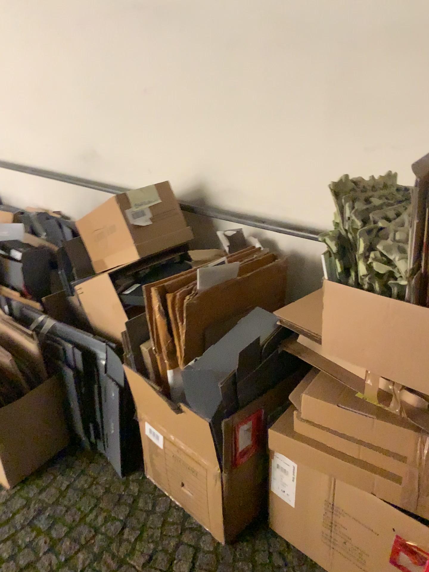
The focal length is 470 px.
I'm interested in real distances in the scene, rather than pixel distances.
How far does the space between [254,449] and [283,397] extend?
178 mm

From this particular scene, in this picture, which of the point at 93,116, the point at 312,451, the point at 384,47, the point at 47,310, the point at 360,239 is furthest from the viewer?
the point at 93,116

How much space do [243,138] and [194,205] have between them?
1.26 feet

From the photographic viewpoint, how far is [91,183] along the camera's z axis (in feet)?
8.05

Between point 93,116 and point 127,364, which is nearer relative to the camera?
point 127,364

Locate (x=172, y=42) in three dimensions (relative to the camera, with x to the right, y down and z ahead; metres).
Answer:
(-0.16, -0.91, 1.80)

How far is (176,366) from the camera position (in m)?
1.45

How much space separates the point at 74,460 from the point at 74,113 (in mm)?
1621

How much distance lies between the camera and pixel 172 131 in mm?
1947

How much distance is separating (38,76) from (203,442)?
2.08m

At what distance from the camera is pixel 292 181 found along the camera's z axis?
1.65 metres

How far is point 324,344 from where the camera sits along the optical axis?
113cm

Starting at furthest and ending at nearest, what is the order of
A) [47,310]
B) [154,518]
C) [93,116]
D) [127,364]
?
[93,116] > [47,310] > [127,364] > [154,518]

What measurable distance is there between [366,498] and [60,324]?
1.29m

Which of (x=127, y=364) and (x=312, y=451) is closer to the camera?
(x=312, y=451)

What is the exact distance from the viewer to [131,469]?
69.8 inches

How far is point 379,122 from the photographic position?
1.38 metres

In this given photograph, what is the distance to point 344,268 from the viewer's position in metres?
1.06

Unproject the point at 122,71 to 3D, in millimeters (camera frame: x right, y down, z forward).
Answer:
(-389, -893, 2027)

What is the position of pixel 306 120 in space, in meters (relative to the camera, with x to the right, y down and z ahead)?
(0.30, -0.52, 1.53)

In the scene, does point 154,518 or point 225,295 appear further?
point 154,518

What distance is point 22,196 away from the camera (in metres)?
2.94

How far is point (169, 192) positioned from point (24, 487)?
125 cm
